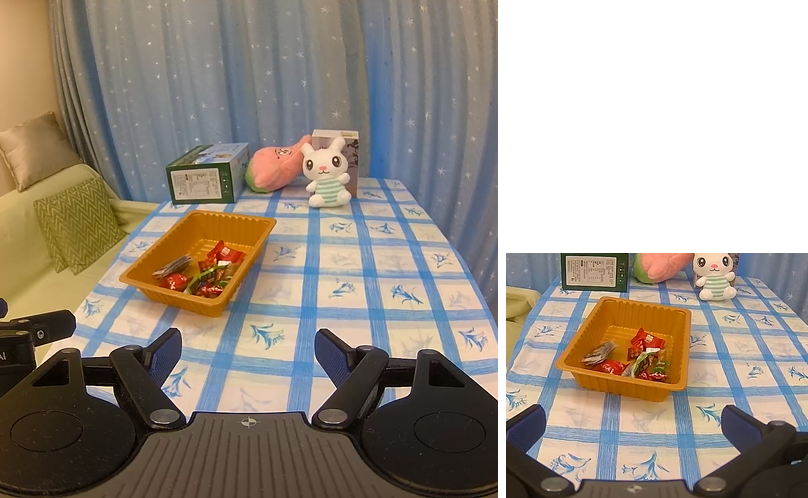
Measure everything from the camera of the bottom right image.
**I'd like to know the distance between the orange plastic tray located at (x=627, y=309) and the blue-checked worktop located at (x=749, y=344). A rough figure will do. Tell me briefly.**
Straight line: 12 inches.

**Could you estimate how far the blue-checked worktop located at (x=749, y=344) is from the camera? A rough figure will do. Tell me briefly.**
Close to 25 inches.

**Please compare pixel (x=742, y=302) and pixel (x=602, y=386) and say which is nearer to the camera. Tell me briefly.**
Pixel (x=602, y=386) sits closer.

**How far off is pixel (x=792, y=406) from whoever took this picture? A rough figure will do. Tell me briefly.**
Pixel (x=792, y=406) sits about 19 inches away.

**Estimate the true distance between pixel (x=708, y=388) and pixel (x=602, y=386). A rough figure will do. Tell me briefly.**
About 8 inches, straight-line.

